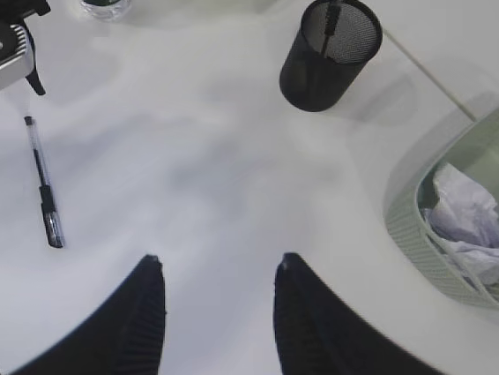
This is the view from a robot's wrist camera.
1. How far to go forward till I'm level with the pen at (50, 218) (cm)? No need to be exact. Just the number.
29
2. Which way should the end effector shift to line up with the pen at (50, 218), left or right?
left
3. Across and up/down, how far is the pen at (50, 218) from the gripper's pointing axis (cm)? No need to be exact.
17 to the left / 15 down
